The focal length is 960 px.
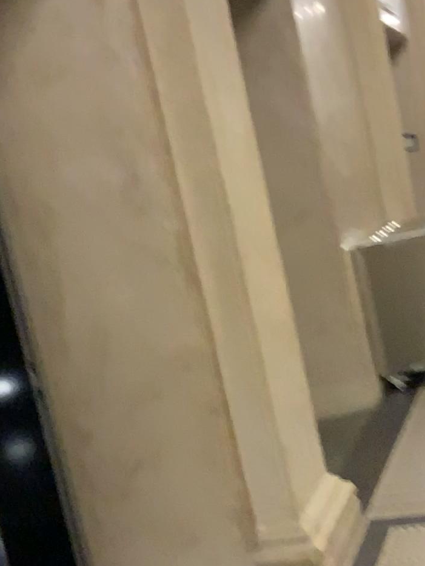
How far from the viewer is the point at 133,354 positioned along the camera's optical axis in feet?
11.9

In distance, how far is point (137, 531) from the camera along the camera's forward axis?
3.71 m

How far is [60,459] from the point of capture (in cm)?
369

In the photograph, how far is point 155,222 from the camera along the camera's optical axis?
3.56m

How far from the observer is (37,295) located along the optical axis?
3.61m

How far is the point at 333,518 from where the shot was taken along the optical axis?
3.86 metres

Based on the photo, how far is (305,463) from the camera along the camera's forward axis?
3851 millimetres

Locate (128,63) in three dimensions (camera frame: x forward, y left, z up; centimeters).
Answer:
(350, 30, 79)

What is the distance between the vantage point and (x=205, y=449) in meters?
3.65

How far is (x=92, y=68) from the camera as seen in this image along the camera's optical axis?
11.5 ft
